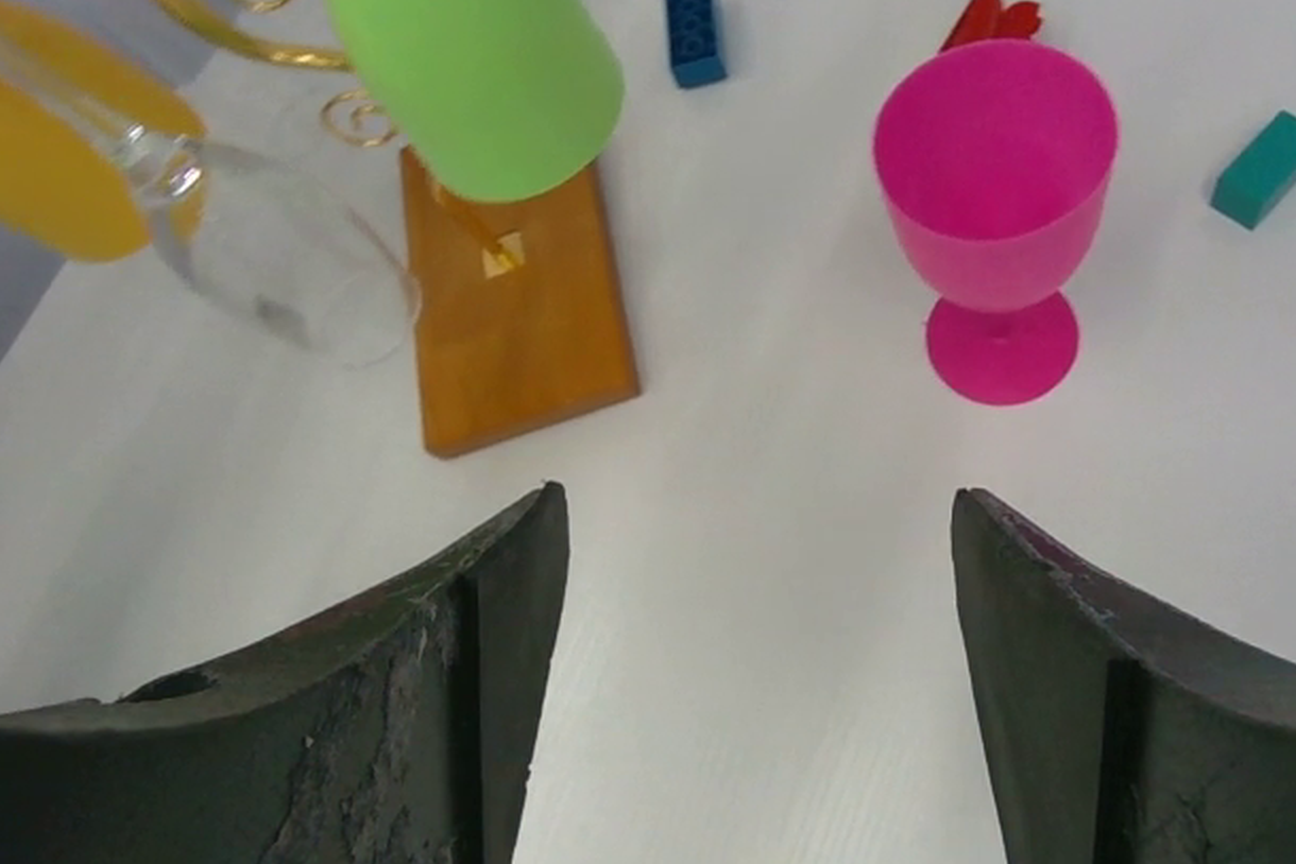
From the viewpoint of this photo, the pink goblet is 14 inches away.
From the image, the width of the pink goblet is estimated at 3 inches.
